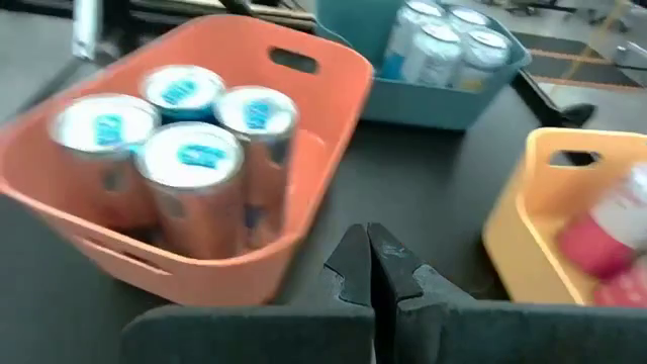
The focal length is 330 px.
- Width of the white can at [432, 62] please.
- roughly 0.060m
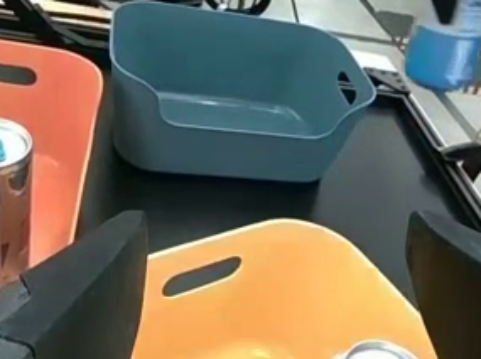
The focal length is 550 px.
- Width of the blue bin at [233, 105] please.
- roughly 0.275m
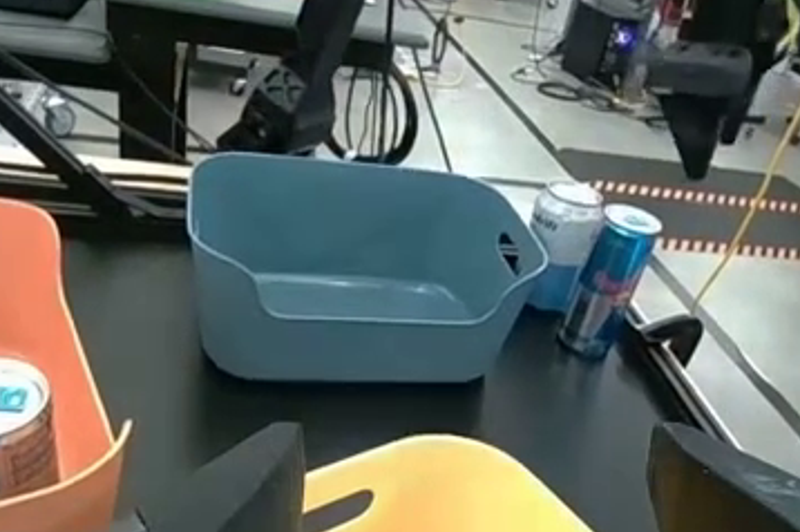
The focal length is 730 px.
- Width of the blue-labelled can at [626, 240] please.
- roughly 0.050m
